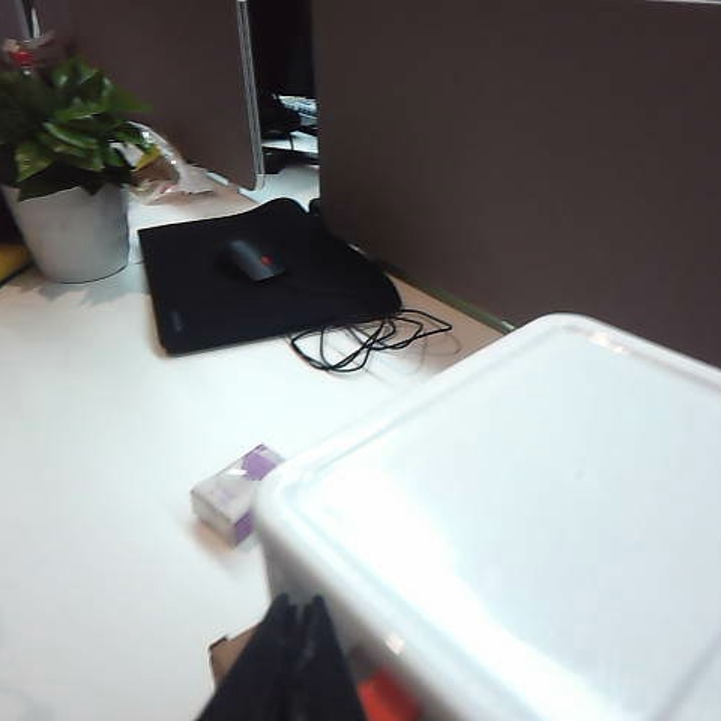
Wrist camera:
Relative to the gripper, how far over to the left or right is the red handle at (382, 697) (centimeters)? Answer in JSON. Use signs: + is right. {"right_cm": 1.2}
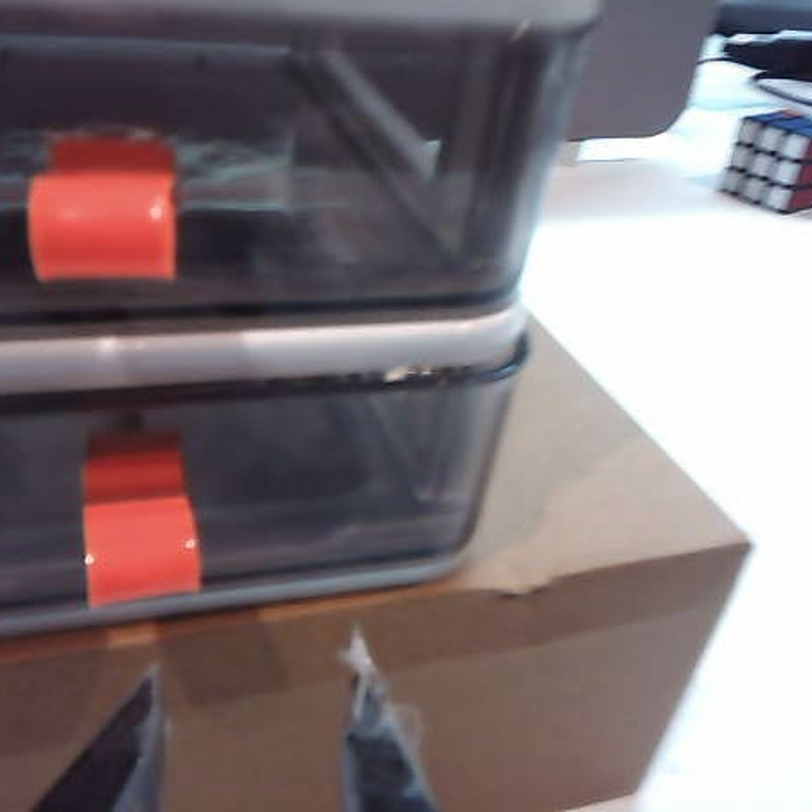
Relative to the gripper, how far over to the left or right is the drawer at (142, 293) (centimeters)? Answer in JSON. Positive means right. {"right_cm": -1.9}
